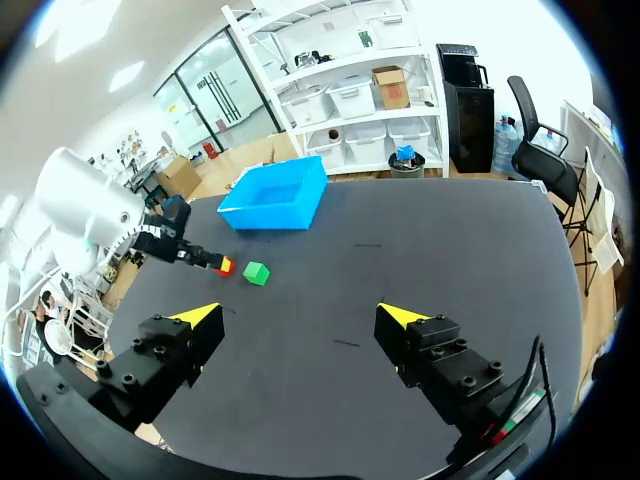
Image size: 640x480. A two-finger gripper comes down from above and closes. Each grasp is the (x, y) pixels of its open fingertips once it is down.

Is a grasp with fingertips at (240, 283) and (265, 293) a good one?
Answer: No

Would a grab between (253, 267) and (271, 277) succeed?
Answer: Yes

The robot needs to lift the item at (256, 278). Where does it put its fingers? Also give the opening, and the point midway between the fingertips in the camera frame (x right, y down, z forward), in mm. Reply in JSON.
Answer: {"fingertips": [[246, 285], [273, 267]], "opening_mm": 61, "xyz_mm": [-87, 79, 371]}

